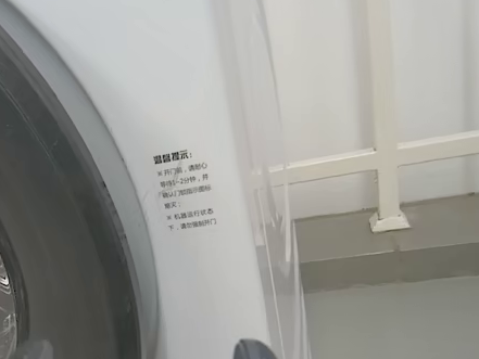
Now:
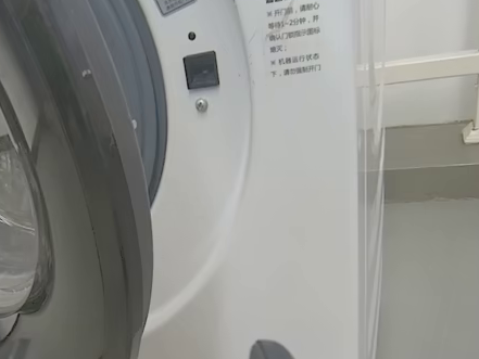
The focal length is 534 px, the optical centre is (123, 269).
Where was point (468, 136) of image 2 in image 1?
[375, 225]
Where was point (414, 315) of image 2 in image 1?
out of view
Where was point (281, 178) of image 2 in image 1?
[191, 323]
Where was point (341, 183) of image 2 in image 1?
[249, 327]
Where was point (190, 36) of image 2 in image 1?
hidden
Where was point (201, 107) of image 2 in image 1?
hidden
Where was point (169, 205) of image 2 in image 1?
hidden
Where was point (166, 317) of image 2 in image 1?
out of view
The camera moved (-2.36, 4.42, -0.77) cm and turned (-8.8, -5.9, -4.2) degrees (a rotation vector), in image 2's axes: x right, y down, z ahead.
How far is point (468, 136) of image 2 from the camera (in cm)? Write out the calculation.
Match in image 1: (375, 225)
Lens distortion: too large to triangulate
Depth ≈ 94.9 cm
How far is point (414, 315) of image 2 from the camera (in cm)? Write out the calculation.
Match in image 1: out of view, so can't triangulate
Depth ≈ 73.3 cm
